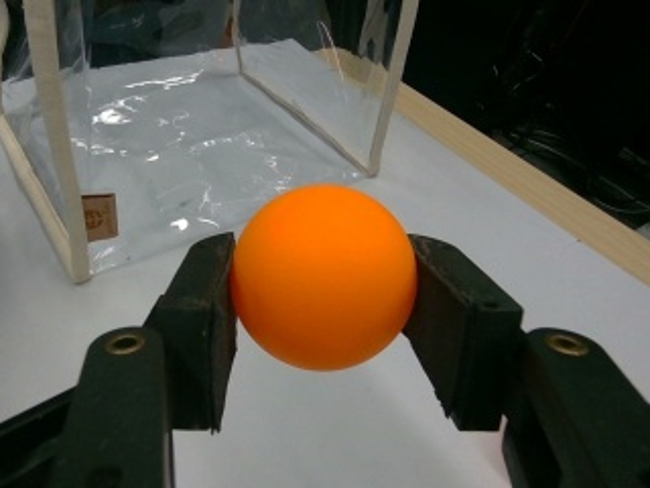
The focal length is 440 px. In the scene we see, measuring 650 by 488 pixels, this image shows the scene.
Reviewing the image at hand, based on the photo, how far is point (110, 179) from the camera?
31.8 centimetres

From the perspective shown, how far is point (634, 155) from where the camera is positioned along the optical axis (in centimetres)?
175.4

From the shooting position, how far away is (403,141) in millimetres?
430

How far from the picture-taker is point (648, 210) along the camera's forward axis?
156.8 centimetres

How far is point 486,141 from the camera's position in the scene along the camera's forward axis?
50.0 centimetres

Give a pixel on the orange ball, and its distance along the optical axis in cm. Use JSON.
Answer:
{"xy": [321, 277], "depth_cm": 8.0}

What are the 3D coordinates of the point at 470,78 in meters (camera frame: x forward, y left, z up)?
(1.538, -0.486, 0.560)

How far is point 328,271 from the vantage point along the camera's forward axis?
80mm

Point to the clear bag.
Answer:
(189,131)

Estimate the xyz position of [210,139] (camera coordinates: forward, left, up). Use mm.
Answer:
(377, 100, 91)

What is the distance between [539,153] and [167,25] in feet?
5.390

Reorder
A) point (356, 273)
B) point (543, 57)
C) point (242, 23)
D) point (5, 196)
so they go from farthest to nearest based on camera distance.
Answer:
point (543, 57), point (242, 23), point (5, 196), point (356, 273)

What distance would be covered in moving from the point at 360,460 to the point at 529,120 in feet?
6.427

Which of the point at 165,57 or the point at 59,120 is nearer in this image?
the point at 59,120

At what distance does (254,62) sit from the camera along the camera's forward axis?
48.8 cm

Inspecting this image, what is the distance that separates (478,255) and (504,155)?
0.641 feet

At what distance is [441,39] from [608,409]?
163.3 centimetres

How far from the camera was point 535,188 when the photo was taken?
17.79 inches

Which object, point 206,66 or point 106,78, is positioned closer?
point 106,78
